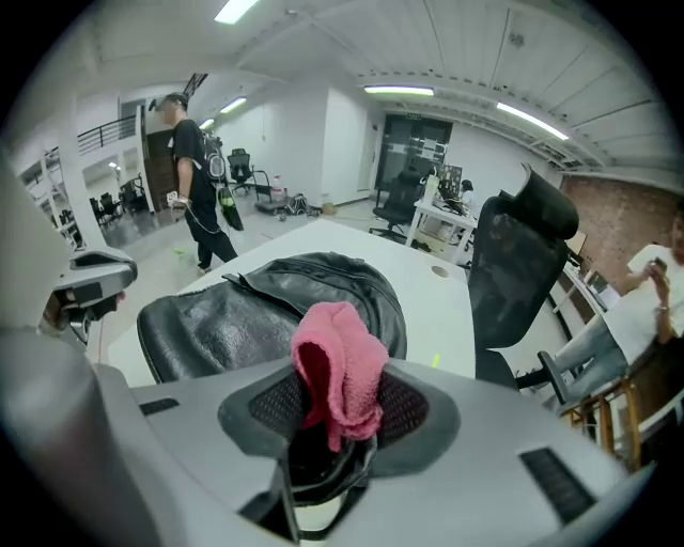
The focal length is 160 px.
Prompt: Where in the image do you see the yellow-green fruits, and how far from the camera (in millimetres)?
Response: Yellow-green fruits not found.

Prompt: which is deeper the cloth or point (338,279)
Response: point (338,279)

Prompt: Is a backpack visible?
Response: Yep.

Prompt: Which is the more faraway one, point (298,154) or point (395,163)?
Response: point (395,163)

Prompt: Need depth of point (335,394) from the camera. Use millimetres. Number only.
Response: 73

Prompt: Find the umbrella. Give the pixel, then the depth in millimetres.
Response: Not in the image.

